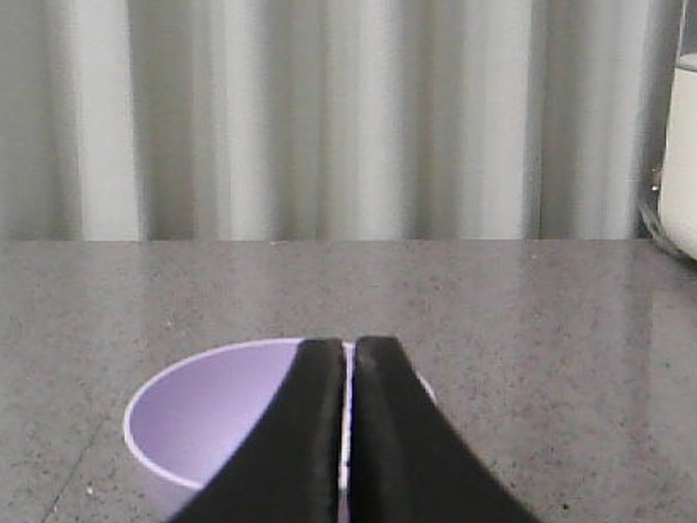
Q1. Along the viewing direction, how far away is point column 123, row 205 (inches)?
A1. 31.3 in or so.

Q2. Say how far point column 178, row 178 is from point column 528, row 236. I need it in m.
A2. Straight line: 0.339 m.

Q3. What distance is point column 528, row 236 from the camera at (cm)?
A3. Depth: 80.5 cm.

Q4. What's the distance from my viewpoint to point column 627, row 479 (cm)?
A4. About 42.1 cm.

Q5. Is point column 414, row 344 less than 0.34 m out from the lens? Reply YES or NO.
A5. NO

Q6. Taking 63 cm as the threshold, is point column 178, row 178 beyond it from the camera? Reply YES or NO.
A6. YES

